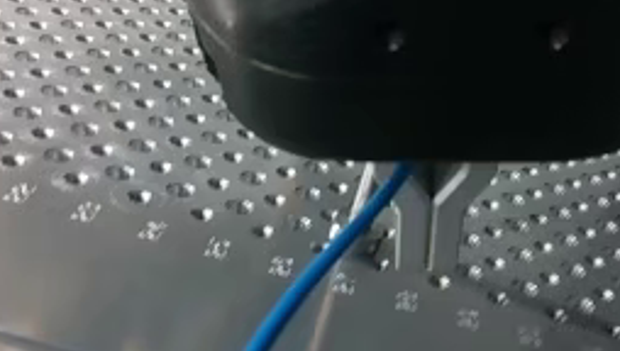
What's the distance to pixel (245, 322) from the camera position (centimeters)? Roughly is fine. 20
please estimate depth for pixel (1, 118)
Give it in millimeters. 262
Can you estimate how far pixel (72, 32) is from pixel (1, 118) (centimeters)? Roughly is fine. 8
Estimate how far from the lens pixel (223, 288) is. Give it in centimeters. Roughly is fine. 21
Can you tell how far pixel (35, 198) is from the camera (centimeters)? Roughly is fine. 23
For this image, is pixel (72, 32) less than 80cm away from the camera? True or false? true
